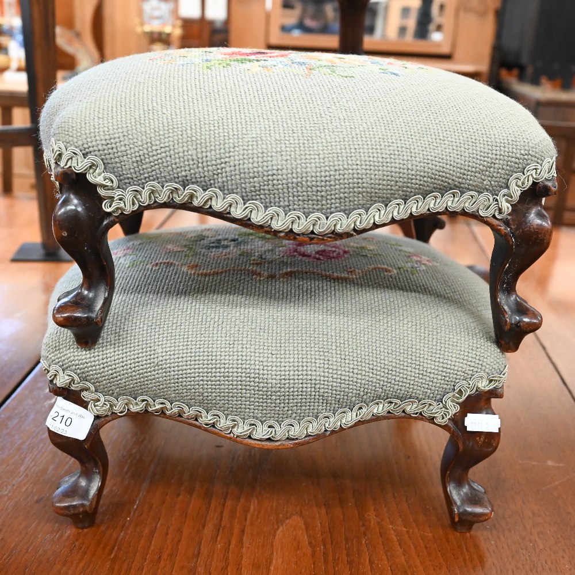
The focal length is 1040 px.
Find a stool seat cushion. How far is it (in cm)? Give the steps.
Pixel: (295, 138)
Edges: (40, 124), (554, 152)
Size in the image = √((554 − 40)² + (152 − 124)²) = 515 px
Physical size ≈ 35.1 cm
Distance from the camera = focal length × physical size / size in the image = 1040 × 35.1 / 515 = 70.9 cm
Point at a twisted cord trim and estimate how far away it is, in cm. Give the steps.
Pixel: (279, 215)
Edges: (51, 170), (555, 174)
Size in the image = √((555 − 51)² + (174 − 170)²) = 504 px
Physical size ≈ 34.2 cm
Distance from the camera = focal length × physical size / size in the image = 1040 × 34.2 / 504 = 70.6 cm
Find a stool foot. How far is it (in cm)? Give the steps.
Pixel: (463, 460)
Edges: (462, 532), (474, 393)
Size in the image = √((474 − 462)² + (532 − 393)²) = 140 px
Physical size ≈ 10.9 cm
Distance from the camera = focal length × physical size / size in the image = 1040 × 10.9 / 140 = 81.0 cm
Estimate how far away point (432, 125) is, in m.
0.72
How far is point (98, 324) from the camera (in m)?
0.73
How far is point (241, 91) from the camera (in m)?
0.72
